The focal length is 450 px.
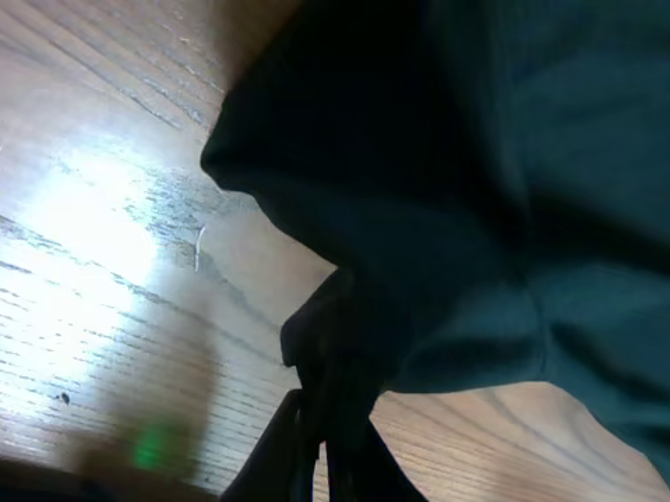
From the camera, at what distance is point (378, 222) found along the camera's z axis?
22.7 cm

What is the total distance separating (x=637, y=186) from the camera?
26.7 centimetres

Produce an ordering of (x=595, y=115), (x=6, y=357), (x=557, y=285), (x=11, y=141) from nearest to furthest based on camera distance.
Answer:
(x=11, y=141) → (x=6, y=357) → (x=595, y=115) → (x=557, y=285)

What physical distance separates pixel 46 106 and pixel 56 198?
0.037 metres

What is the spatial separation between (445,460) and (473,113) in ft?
0.763

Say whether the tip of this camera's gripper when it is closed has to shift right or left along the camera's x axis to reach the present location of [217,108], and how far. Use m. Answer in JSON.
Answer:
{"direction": "left", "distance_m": 0.046}

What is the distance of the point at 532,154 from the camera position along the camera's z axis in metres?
0.239

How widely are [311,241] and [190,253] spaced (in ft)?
0.191

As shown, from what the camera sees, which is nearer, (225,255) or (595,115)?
(225,255)

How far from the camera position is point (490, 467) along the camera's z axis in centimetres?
33.1

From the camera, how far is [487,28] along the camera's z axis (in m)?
0.205

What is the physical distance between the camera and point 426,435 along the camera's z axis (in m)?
0.301

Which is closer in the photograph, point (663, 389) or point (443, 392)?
point (443, 392)

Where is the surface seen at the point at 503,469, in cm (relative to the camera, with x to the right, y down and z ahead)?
(12.3, 16.1, 33.6)

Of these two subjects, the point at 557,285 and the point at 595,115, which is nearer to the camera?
the point at 595,115

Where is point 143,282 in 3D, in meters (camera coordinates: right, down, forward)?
(-0.091, 0.015, 0.210)

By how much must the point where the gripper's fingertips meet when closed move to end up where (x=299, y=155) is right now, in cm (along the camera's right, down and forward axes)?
(-1.2, -7.7, 11.0)

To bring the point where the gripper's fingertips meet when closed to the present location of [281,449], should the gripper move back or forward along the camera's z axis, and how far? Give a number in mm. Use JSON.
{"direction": "back", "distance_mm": 29}

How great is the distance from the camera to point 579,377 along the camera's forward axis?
1.006 feet

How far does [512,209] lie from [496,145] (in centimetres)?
4.0

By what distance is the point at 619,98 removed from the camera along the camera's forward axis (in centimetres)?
23.8

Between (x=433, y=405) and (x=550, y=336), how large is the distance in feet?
0.277

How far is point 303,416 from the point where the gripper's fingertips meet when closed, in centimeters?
1.6

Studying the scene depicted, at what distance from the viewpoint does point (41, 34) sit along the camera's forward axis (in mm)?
163

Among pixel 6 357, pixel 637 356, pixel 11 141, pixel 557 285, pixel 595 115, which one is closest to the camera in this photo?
pixel 11 141

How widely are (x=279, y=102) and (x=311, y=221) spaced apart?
0.184ft

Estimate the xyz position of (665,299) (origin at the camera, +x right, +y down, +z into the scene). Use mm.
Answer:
(215, 31, 301)
